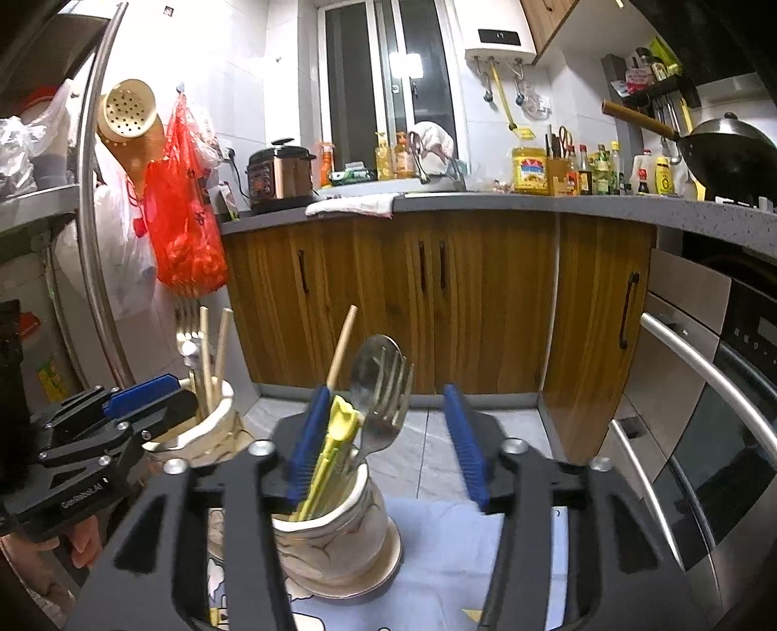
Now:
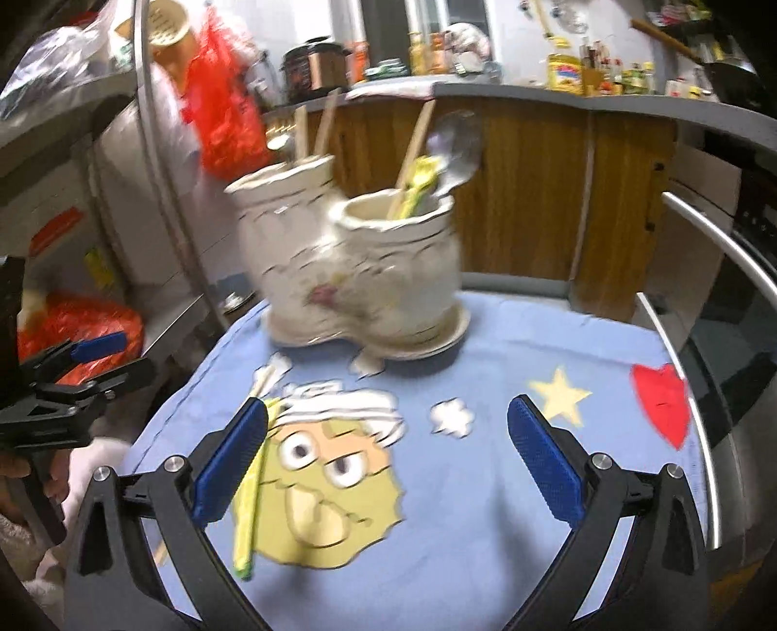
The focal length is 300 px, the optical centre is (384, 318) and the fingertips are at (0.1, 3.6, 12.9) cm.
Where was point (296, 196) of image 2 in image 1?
[197, 459]
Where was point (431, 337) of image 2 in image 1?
[364, 572]
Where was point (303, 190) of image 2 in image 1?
[203, 455]
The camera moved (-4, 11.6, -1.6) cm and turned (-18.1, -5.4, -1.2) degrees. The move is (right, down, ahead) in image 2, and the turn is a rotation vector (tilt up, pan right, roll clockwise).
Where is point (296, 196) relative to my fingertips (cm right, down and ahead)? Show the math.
In image 1: (197, 459)
Lens distortion: too large to triangulate
Estimated depth ≈ 18.2 cm
Right of the camera ≈ -5.9 cm
Down from the camera ≈ -8.2 cm
Offset = (right, down, depth) - fingertips = (-5.9, -8.2, 18.2) - (0.1, 3.6, 12.9) = (-6.0, -11.8, 5.3) cm
Between the fingers? no
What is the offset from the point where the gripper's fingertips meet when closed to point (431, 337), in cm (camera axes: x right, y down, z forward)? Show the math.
In image 1: (364, 572)
Lens distortion: too large to triangulate
Estimated depth ≈ 22.3 cm
Right of the camera = (x - centre x) * depth / focal length = (431 - 384) * 22.3 / 300 = 3.5 cm
Down from the camera = (y - centre y) * depth / focal length = (337 - 318) * 22.3 / 300 = 1.4 cm
Offset = (right, down, depth) - fingertips = (3.5, 1.4, 22.3) - (0.1, 3.6, 12.9) = (3.4, -2.2, 9.4) cm
Between the fingers? no
